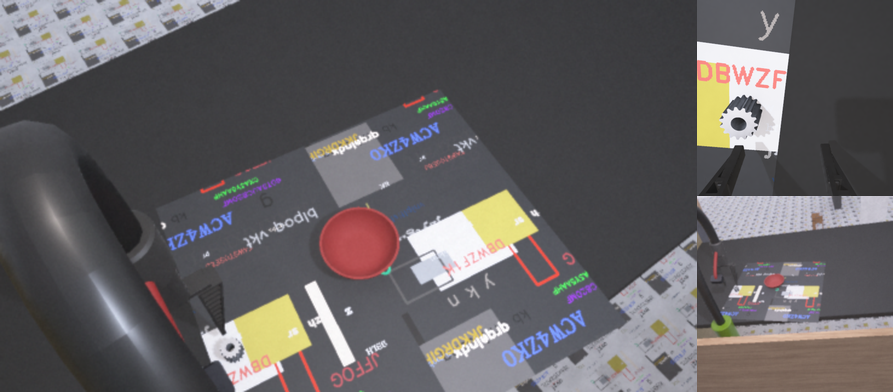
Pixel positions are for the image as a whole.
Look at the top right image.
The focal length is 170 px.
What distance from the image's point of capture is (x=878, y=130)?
14.8 centimetres

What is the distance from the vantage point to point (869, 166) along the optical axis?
0.164 metres

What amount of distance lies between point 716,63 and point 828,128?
0.100m

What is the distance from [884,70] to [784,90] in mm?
77

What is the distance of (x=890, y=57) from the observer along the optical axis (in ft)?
0.408

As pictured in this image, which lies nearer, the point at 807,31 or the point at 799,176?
the point at 807,31

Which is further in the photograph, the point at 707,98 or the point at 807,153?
the point at 807,153

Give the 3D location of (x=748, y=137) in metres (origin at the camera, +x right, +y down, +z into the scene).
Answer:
(-0.039, 0.034, 0.146)

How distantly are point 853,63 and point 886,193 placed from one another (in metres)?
0.148

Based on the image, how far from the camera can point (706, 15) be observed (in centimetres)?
11.0

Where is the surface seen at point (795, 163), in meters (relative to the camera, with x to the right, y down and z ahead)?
(0.001, 0.061, 0.159)

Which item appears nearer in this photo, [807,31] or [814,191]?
[807,31]

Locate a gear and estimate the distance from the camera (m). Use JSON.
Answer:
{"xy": [744, 112], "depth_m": 0.113}

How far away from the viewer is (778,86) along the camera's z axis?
0.130 meters

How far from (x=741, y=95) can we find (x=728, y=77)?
0.016 meters

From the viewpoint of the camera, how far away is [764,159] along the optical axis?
15.6 cm

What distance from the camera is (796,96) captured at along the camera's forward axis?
13.3 centimetres

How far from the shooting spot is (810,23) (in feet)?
0.373
